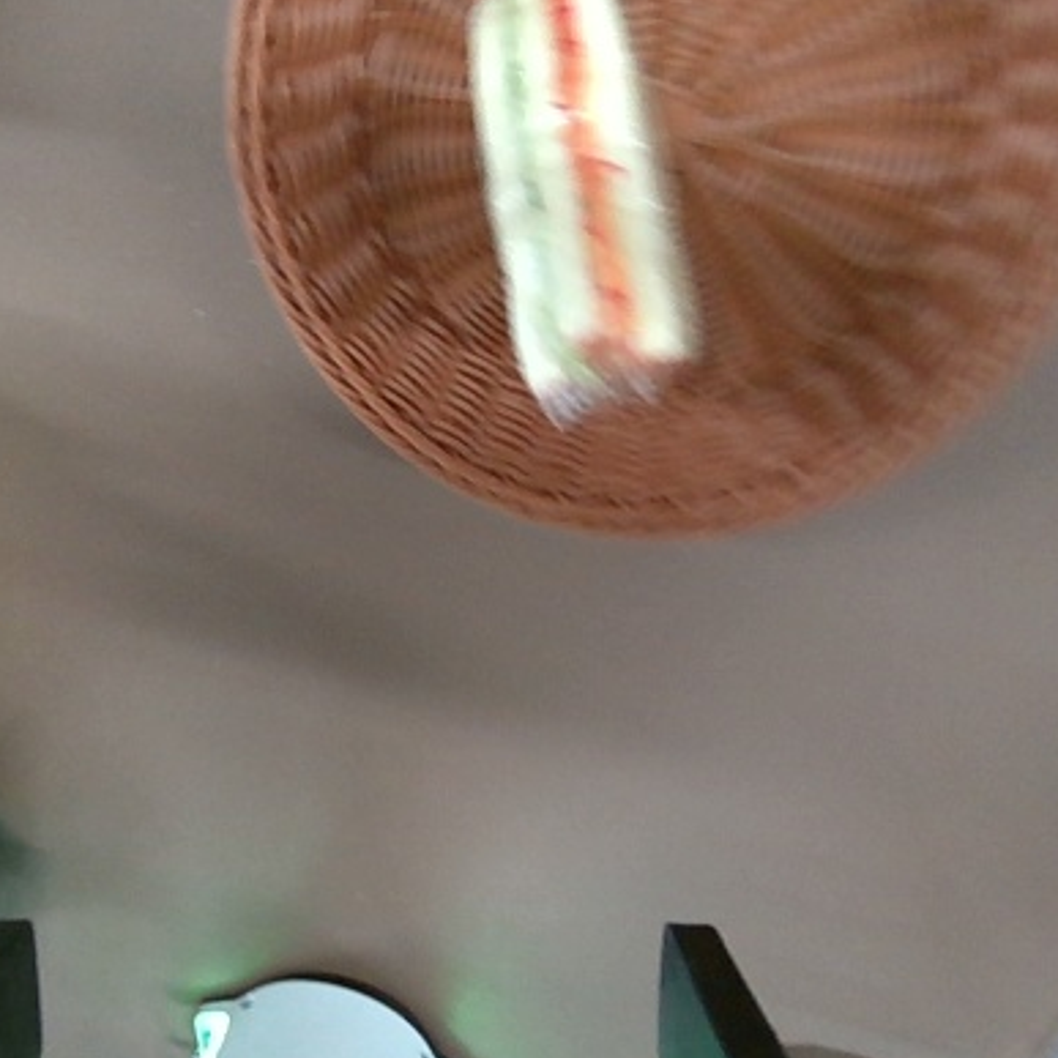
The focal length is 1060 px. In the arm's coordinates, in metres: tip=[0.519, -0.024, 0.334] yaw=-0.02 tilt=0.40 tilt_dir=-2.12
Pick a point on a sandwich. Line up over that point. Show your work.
Sandwich: pixel (580, 187)
Going straight down, the gripper lands at: (565, 346)
Gap right in the image: about 0.010 m
Gap up in the image: about 0.076 m
Image right, in the arm's axes = (cos(yaw), sin(yaw)) = (cos(-0.02), sin(-0.02)) = (1.000, -0.020)
Image up, in the arm's axes = (-sin(yaw), cos(yaw)) = (0.020, 1.000)
Move = gap right * image right + gap up * image up = 0.010 * (1.000, -0.020) + 0.076 * (0.020, 1.000) = (0.012, 0.076) m
New position = tip + move = (0.519, -0.024) + (0.012, 0.076) = (0.531, 0.052) m
Distance to move = sqrt(0.012^2 + 0.076^2) = 0.077 m
Already lined up (within 0.02 m)? 0.077 >= 0.02, so no
